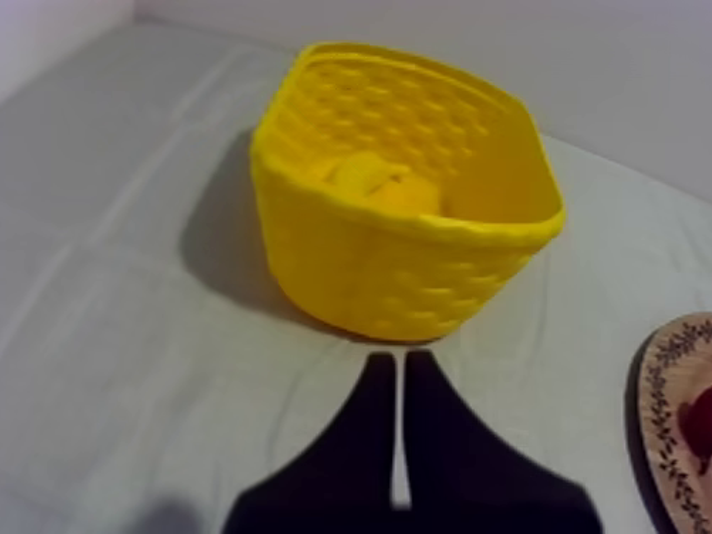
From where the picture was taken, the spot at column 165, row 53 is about 0.613 m away.
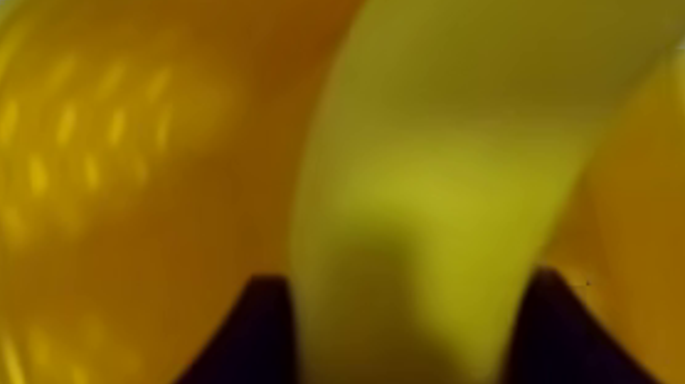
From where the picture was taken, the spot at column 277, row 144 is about 0.313 m away.
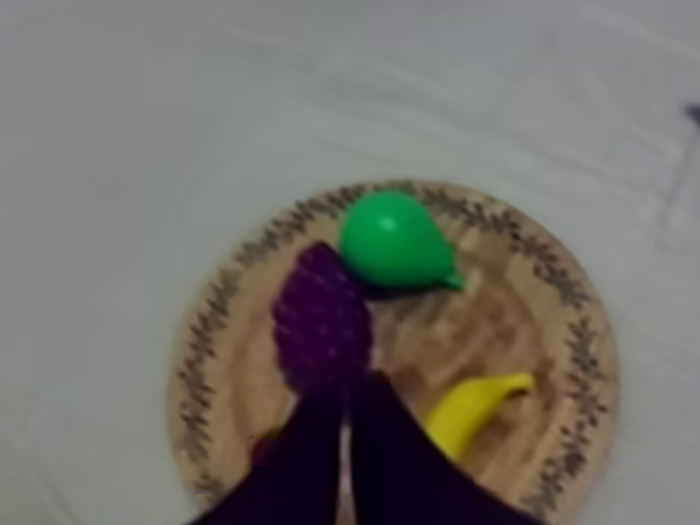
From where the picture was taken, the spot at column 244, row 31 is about 0.701 m away.
